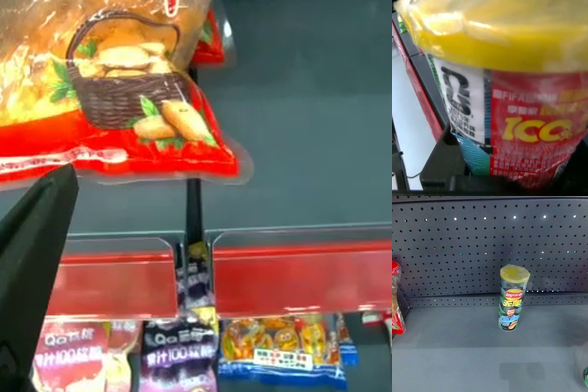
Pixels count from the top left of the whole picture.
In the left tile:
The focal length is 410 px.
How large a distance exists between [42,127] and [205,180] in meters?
0.081

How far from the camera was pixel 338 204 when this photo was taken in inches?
7.46

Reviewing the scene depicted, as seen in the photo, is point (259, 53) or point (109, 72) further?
point (259, 53)

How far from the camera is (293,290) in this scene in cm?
18.0

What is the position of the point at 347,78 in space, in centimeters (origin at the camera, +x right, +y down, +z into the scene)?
(9.6, -7.4, 26.0)

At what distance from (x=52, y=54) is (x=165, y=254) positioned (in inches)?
4.13

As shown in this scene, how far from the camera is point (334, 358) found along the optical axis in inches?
17.59

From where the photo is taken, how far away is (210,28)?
0.276 m

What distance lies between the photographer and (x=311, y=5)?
330mm

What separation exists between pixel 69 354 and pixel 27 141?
351mm

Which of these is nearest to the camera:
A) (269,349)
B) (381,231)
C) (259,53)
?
(381,231)

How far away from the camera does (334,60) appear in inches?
10.81

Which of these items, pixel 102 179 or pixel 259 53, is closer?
pixel 102 179

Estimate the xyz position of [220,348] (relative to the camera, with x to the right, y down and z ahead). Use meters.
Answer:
(0.028, 0.174, 0.470)

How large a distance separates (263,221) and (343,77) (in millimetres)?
133

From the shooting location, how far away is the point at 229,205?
0.192 m

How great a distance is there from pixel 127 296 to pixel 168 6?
5.68 inches

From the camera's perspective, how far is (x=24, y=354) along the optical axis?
8.6 cm

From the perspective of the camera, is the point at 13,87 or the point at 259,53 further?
the point at 259,53

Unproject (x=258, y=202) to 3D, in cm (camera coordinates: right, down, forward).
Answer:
(2.9, 0.3, 19.2)

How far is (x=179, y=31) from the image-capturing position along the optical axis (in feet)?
0.687

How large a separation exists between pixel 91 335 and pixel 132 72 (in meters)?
0.384

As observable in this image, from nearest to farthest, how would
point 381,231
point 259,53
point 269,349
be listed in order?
1. point 381,231
2. point 259,53
3. point 269,349
